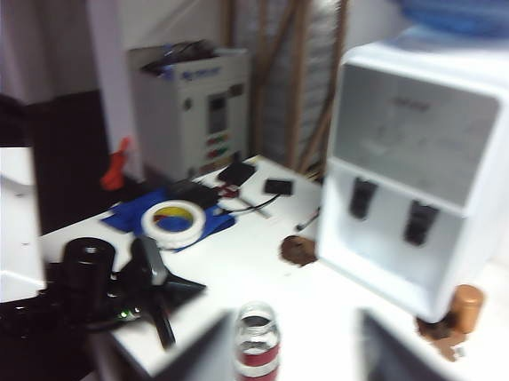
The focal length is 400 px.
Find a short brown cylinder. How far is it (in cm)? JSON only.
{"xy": [468, 297], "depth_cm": 63.0}
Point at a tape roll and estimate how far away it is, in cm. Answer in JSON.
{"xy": [186, 210], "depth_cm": 82.6}
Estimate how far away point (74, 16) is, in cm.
349.7
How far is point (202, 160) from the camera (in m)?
2.224
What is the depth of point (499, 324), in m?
0.672
